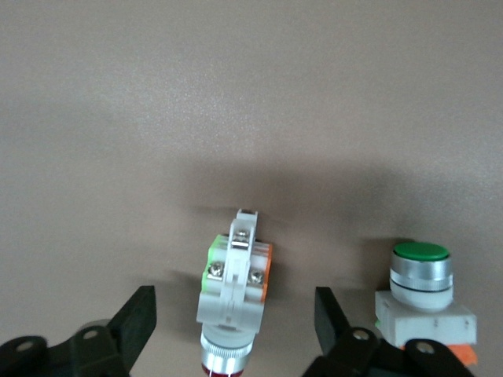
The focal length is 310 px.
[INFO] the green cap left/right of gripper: Right
